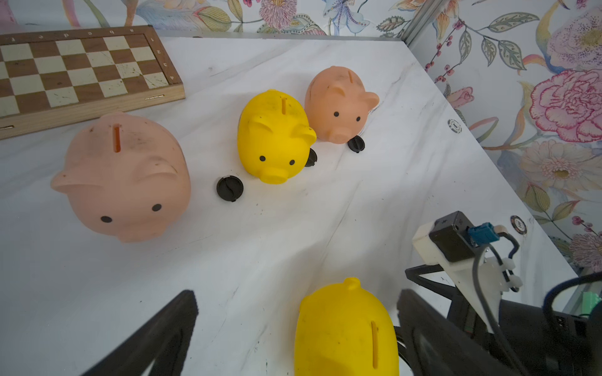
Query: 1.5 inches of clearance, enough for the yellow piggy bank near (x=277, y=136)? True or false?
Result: false
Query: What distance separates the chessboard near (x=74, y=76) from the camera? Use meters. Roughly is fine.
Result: 0.26 meters
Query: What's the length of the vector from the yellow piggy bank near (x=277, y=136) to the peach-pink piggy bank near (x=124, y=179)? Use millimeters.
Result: 145 millimeters
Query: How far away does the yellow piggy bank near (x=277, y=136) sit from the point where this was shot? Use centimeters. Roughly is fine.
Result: 24 centimeters
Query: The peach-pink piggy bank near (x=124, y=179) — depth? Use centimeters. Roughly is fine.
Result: 17 centimeters
